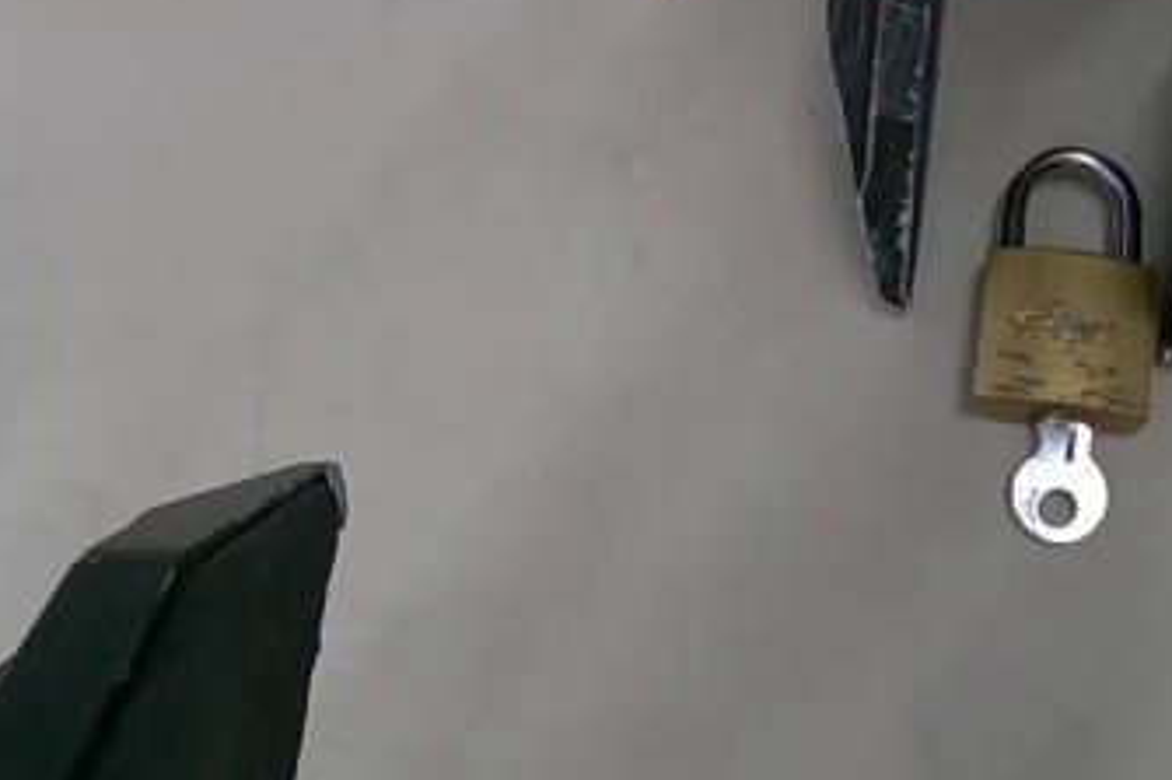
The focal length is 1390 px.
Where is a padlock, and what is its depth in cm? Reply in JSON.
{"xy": [1065, 344], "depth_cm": 18.4}
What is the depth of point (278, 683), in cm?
8.8
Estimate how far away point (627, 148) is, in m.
0.208
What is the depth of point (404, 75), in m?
0.215
